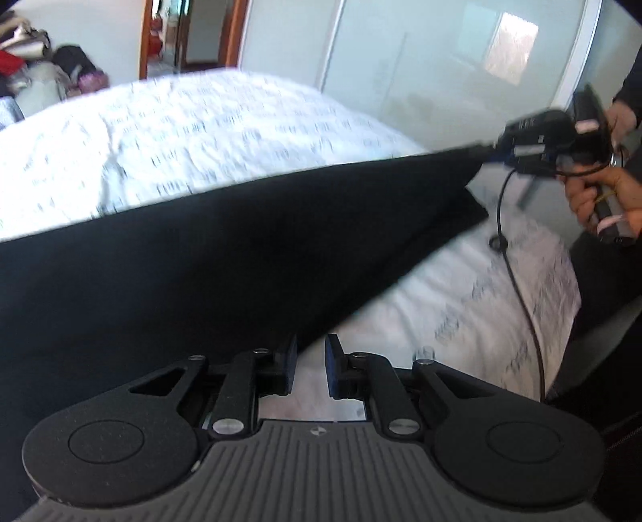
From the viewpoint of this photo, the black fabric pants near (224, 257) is 195 mm away.
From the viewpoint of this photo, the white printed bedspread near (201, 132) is 344 mm away.
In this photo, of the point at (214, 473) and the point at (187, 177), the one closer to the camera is the point at (214, 473).
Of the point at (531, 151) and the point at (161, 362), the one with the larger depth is the point at (531, 151).
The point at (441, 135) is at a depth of 677 mm.
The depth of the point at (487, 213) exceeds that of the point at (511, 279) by 81 mm.
